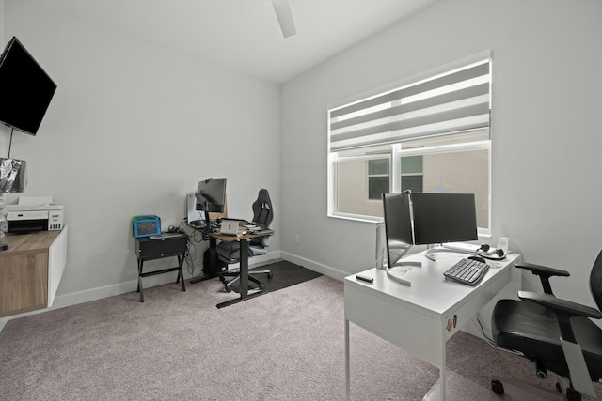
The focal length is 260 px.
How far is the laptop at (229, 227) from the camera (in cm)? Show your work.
Opposite edges: (220, 227), (239, 227)
Actual size ≈ 22.0 cm
Apparent size = 239 − 220 = 19 px
Depth = focal length × actual size ÷ apparent size = 260 × 22.0 ÷ 19 = 301.1 cm
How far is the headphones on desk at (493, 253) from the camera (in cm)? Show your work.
Opposite edges: (477, 248), (505, 257)
Actual size ≈ 23.3 cm
Apparent size = √((505 − 477)² + (257 − 248)²) = 29 px
Depth = focal length × actual size ÷ apparent size = 260 × 23.3 ÷ 29 = 208.9 cm
